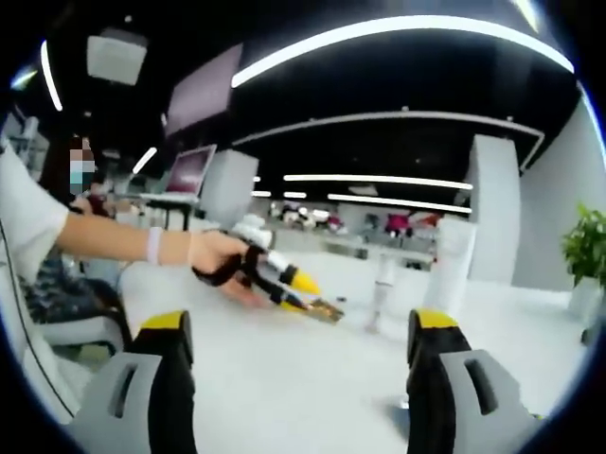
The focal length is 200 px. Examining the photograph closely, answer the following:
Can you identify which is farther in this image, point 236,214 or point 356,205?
point 356,205

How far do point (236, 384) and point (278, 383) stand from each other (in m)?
0.040

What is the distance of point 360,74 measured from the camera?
1.892 m

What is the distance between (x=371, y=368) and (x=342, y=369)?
0.119 feet

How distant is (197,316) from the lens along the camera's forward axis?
0.781 feet

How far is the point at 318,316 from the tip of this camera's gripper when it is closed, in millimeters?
218

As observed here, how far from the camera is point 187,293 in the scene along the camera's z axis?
0.983ft

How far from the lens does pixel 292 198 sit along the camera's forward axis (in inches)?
224.79

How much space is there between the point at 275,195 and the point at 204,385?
5804 mm

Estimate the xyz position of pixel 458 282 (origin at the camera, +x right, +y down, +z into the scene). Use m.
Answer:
(0.213, 0.077, 0.203)

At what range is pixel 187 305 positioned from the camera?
26.0cm

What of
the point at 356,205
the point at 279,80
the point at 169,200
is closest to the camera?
the point at 169,200

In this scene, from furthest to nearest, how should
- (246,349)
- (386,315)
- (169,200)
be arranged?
1. (169,200)
2. (386,315)
3. (246,349)

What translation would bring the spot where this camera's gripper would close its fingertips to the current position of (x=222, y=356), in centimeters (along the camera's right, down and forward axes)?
(-9.5, 8.4, 4.2)

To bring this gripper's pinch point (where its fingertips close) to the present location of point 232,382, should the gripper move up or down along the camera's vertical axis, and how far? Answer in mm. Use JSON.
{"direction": "down", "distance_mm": 87}

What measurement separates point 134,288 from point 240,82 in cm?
257.8

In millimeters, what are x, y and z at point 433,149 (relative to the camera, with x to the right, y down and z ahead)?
(2431, -1399, 2946)

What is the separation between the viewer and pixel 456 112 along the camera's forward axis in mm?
1742

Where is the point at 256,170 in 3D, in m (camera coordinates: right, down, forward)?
(-1.202, -1.461, 5.132)

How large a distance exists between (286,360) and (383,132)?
3681 mm

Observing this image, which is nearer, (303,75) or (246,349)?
(246,349)

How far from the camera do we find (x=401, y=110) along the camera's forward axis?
2.198m

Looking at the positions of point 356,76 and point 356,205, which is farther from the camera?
point 356,205

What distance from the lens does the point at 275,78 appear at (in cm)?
232.7

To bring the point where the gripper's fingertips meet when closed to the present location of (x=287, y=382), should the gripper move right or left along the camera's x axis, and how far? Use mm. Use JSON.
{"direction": "left", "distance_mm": 25}

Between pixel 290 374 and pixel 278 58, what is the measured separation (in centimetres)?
228.6

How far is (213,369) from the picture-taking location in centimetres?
14.4
